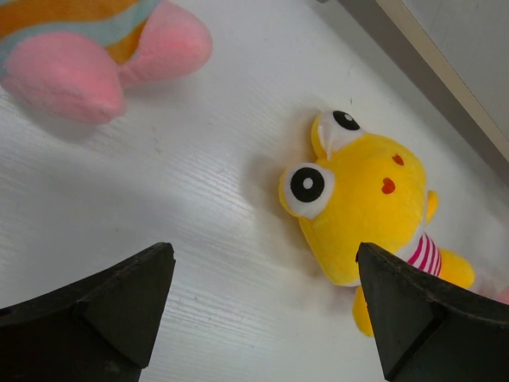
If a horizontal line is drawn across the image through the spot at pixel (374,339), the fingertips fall above it.
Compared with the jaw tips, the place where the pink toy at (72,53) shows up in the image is higher.
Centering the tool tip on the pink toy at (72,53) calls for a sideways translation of 69 millimeters left.
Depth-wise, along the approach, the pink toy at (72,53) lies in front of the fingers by 39 millimeters.
